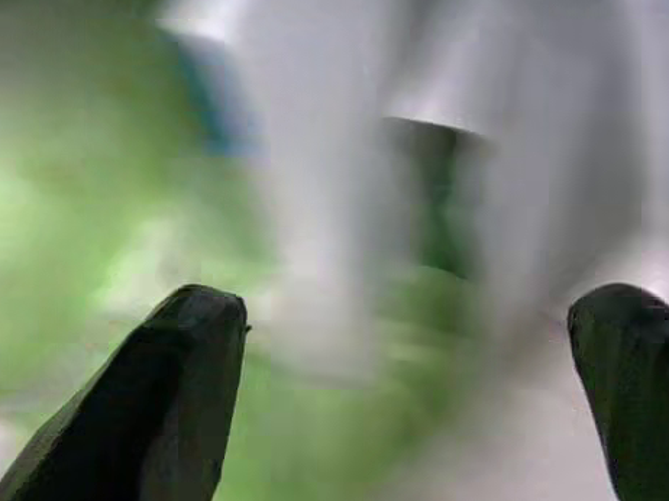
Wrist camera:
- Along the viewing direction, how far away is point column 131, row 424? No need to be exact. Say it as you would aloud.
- Six centimetres
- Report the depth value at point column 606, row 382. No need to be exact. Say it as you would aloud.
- Nine centimetres
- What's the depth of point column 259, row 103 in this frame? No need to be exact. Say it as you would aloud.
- Twenty centimetres
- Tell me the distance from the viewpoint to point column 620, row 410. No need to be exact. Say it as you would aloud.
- Eight centimetres
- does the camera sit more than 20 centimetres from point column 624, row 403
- No
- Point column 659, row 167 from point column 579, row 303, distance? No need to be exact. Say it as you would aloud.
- Seven centimetres
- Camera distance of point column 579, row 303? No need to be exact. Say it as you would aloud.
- Ten centimetres
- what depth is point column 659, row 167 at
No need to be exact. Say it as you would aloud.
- Fifteen centimetres
